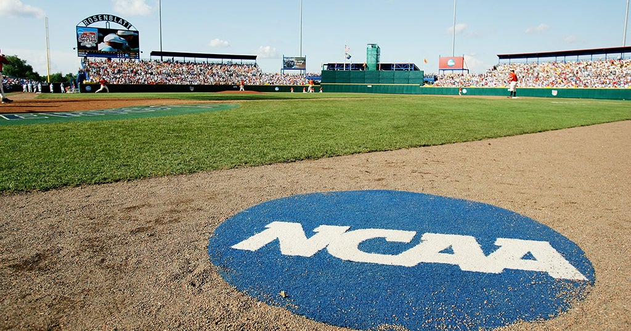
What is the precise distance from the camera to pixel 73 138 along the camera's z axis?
25.7 ft

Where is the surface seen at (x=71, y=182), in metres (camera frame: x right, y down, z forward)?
(-2.89, 0.20, 4.74)

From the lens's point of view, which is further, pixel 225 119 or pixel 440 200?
pixel 225 119

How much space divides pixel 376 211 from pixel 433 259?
43.5 inches

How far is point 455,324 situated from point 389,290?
1.41ft

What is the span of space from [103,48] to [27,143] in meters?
54.4

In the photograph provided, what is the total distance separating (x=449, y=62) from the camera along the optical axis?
6931 centimetres

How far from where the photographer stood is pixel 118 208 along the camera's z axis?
12.8 ft

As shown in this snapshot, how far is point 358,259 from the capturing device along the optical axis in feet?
9.05

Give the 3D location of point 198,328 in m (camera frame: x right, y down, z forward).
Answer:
(-0.58, 0.82, 2.00)

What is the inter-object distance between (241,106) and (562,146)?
12.6m

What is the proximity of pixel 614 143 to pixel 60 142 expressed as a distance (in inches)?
452

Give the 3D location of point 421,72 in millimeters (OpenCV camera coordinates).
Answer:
(14508, -12816, 55062)

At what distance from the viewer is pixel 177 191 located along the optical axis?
452 centimetres

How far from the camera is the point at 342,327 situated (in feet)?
6.64

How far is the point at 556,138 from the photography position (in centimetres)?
953

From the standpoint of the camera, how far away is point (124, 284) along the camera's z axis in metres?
2.42

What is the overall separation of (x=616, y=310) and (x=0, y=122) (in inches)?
505

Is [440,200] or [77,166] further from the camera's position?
[77,166]

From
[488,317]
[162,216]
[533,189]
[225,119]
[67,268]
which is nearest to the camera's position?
[488,317]

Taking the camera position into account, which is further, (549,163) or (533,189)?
(549,163)

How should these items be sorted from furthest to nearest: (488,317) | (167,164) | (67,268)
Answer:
(167,164)
(67,268)
(488,317)

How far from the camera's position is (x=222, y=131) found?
9.24 metres
